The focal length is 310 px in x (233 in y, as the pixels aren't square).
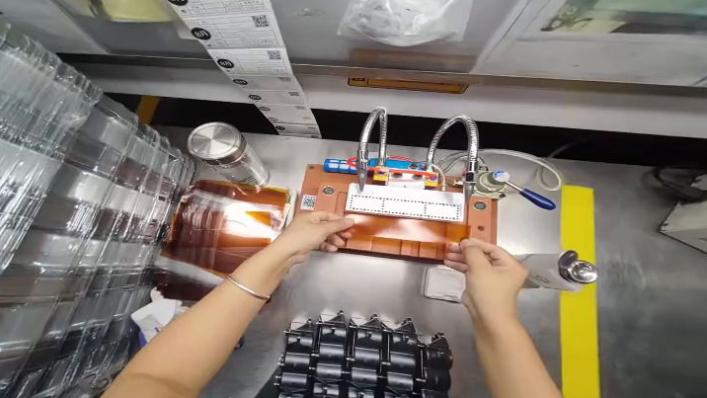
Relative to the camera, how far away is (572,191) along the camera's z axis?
0.606m

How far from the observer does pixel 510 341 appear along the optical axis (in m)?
0.354

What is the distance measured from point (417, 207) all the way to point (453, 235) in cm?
7.7

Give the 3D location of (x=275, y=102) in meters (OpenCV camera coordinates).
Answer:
(-0.125, -0.201, 0.477)

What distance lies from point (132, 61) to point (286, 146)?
30.2 cm

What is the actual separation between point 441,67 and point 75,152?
412 millimetres

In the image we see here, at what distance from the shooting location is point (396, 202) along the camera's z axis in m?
0.467

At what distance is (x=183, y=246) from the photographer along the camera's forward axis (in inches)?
20.08

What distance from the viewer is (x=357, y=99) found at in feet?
1.527

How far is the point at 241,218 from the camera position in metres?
0.556

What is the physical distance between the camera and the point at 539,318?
54.0 centimetres

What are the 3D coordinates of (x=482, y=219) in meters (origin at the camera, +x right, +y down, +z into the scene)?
(0.188, 0.041, 0.498)

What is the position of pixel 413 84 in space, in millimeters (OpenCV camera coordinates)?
(72, -187, 398)

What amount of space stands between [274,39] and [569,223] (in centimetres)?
59.4

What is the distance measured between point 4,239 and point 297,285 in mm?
504

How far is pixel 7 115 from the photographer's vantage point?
8.92 inches

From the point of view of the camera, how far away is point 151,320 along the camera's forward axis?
439 mm

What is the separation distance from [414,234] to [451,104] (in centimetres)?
26.2
